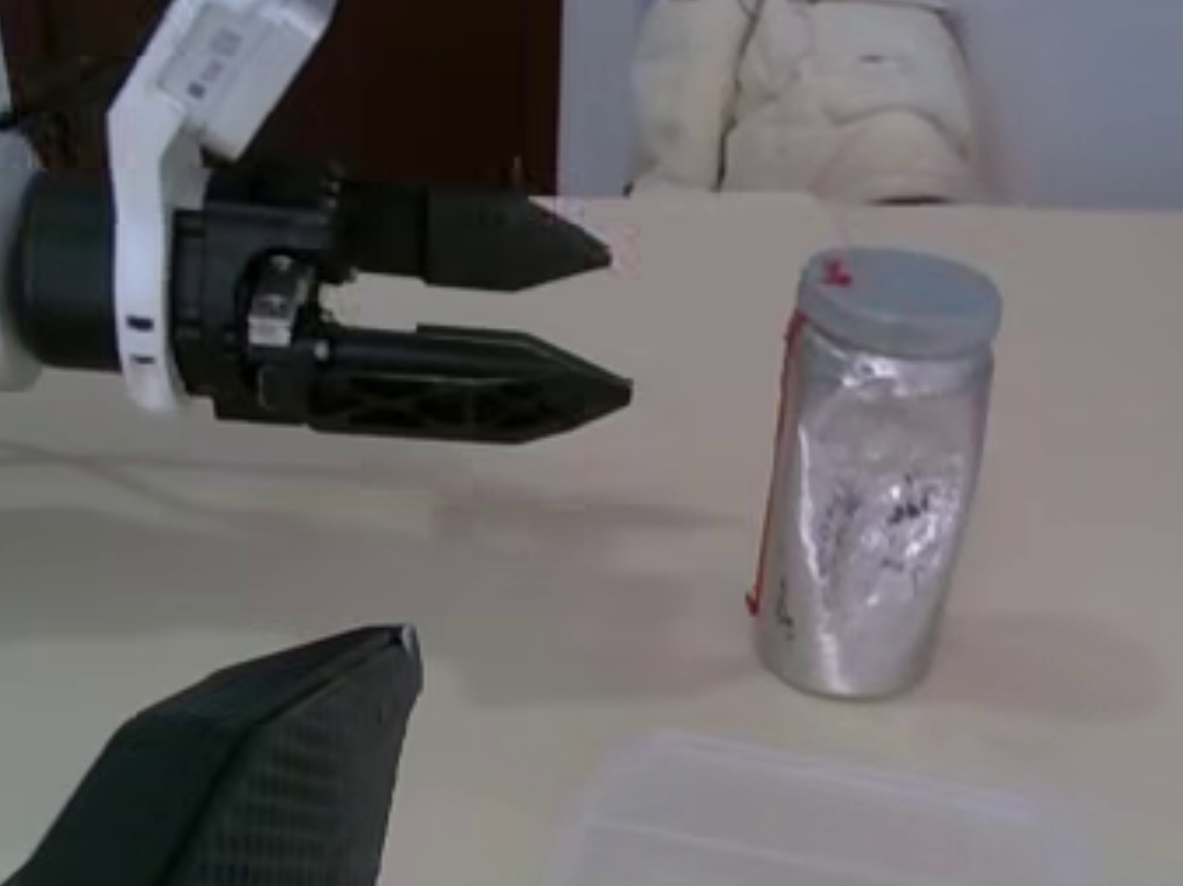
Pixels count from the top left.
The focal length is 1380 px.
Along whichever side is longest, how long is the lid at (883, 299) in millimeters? Estimated 50 mm.
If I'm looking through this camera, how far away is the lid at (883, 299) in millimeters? Looks like 335 mm.
